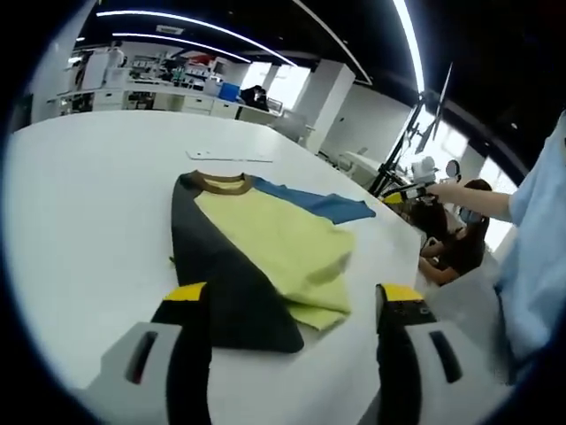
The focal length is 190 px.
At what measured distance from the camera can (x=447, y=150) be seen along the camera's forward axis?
3.261 metres

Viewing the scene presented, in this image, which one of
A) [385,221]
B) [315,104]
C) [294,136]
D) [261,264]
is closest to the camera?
[261,264]

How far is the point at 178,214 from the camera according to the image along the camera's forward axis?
0.206 meters

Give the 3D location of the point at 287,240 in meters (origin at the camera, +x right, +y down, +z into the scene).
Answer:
(-0.006, 0.053, 0.304)

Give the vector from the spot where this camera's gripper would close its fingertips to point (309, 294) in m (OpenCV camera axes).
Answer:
(0.024, 0.051, 0.080)

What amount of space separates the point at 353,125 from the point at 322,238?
5140mm

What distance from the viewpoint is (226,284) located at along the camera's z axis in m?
0.169

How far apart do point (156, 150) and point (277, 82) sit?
6.172 m

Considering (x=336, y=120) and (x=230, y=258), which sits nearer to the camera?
(x=230, y=258)

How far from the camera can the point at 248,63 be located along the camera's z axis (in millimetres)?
5446

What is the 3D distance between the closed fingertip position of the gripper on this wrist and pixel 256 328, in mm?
76

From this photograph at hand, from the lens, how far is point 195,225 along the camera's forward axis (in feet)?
0.671

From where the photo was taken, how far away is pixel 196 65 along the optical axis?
413.3 centimetres

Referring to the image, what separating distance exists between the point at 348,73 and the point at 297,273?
5075 mm

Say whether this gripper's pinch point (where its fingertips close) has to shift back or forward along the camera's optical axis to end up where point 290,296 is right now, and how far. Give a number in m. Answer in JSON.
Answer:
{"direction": "forward", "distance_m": 0.067}

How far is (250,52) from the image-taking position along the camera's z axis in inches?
185.50

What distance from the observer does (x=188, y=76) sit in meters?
4.078

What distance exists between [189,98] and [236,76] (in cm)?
571.4

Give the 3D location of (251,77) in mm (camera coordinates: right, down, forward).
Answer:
(-1476, -4816, 5544)

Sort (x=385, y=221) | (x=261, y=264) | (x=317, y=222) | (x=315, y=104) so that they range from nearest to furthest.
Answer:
(x=261, y=264) < (x=317, y=222) < (x=385, y=221) < (x=315, y=104)

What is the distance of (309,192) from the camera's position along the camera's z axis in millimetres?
523

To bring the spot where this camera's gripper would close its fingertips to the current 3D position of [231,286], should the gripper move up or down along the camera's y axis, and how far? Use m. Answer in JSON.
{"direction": "down", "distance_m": 0.028}

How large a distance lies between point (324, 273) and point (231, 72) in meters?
8.159

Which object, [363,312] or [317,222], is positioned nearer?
[363,312]

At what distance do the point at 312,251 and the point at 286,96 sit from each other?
5.786 meters

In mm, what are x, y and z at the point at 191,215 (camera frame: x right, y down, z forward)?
(-130, 9, 217)

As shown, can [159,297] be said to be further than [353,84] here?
No
